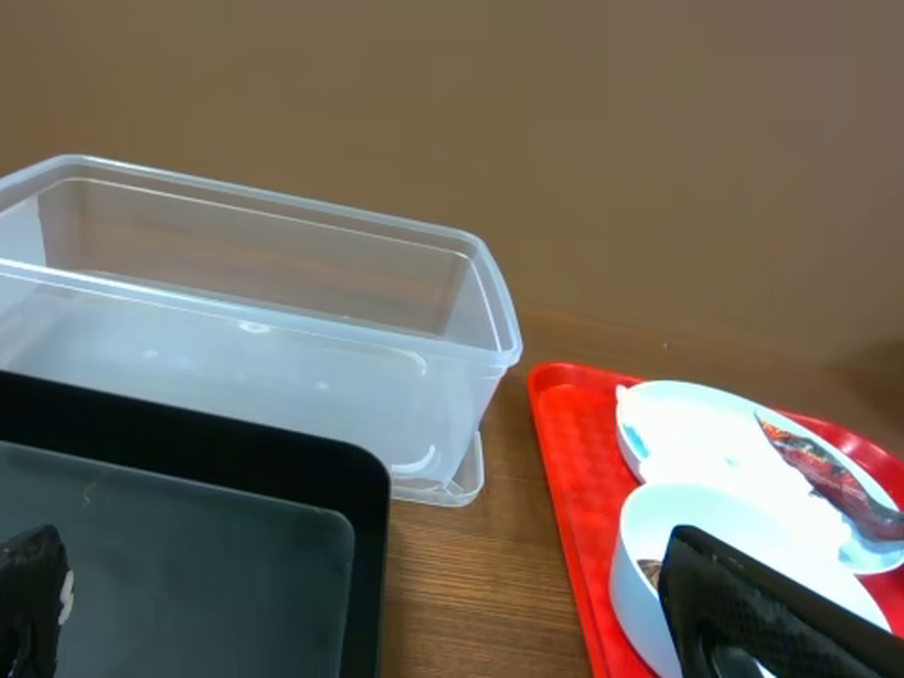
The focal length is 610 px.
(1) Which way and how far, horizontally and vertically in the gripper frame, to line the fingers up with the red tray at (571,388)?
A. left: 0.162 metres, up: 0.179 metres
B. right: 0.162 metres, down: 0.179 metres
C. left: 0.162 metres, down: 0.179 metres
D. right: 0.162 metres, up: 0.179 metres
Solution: B.
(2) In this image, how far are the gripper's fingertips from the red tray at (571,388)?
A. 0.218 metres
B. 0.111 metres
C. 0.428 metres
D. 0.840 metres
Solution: C.
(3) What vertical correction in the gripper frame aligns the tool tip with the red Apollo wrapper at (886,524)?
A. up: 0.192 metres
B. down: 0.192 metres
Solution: B.
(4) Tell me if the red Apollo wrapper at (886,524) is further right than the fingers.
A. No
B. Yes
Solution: B.
